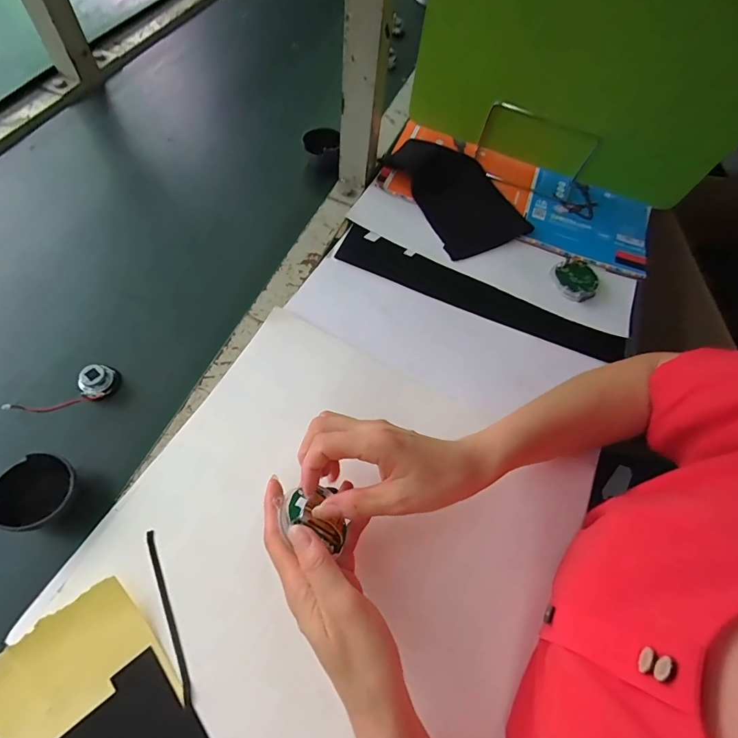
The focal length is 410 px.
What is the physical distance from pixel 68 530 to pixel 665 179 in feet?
2.870

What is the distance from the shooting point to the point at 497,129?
0.622 metres

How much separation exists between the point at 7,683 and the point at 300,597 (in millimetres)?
213

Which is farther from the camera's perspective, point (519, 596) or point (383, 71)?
point (383, 71)

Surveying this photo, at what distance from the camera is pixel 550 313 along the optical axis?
19.73 inches

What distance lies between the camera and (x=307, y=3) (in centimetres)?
78.2

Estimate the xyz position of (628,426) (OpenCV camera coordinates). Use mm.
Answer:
(237, 52, 379)

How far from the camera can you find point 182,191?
0.692 m

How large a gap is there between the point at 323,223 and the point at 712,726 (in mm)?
533

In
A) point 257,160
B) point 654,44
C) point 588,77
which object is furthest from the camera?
point 257,160

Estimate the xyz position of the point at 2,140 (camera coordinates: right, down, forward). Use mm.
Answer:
(-490, -305, 548)

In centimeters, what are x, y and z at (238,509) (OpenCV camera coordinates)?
(-11.8, 12.7, 37.5)

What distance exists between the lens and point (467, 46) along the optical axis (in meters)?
0.484

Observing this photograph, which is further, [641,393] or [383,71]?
[383,71]

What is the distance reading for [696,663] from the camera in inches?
7.66

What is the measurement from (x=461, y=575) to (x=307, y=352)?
25.9cm

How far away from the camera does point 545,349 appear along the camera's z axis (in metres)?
0.476

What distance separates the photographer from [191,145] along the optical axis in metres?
0.656

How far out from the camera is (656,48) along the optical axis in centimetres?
36.3

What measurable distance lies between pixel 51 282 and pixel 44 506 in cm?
28.3

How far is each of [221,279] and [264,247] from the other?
100mm

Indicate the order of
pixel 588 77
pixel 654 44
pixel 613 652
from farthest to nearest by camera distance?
pixel 588 77 → pixel 654 44 → pixel 613 652
